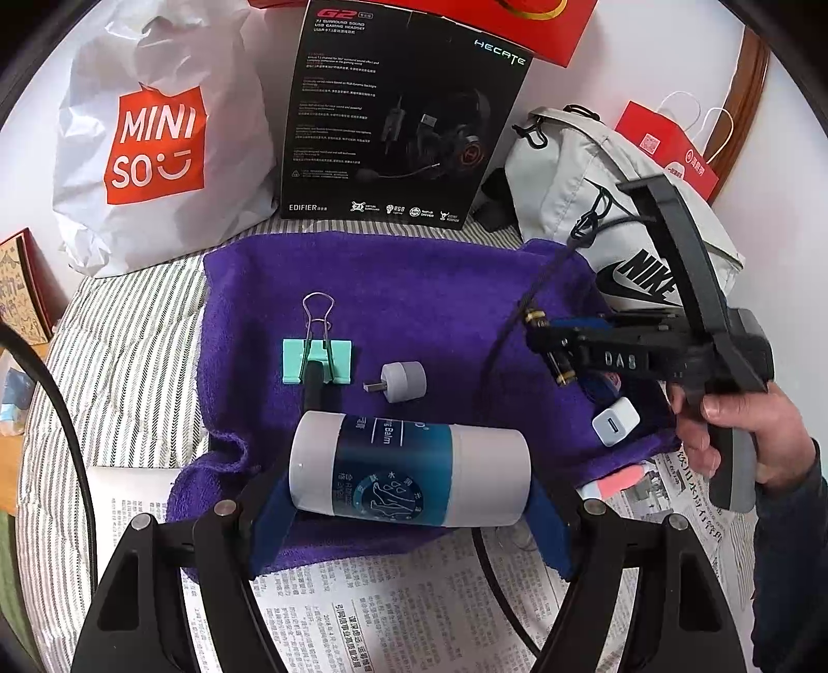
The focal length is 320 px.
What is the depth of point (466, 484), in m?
0.089
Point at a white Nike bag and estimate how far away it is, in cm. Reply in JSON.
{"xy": [609, 213], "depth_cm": 26.4}
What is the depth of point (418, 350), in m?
0.221
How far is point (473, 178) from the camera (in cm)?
29.9
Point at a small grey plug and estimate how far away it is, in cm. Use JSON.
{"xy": [401, 382], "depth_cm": 17.9}
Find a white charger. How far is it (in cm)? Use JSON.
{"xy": [615, 425], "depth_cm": 20.0}
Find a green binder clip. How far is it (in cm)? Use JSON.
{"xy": [318, 354], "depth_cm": 18.1}
